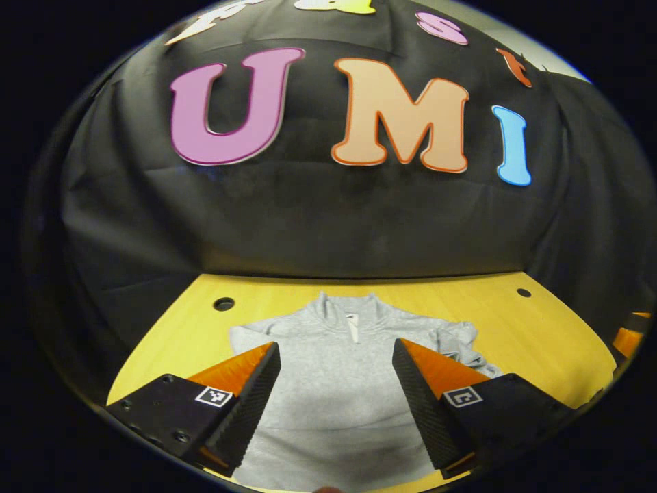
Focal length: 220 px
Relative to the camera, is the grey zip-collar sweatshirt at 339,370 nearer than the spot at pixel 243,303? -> yes
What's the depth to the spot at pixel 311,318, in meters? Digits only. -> 0.389
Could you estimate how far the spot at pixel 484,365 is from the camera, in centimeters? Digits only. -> 24.5
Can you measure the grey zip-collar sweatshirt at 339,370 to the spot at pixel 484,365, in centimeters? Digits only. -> 24.6
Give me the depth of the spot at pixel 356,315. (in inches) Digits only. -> 15.8
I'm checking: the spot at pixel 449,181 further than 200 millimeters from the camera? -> yes
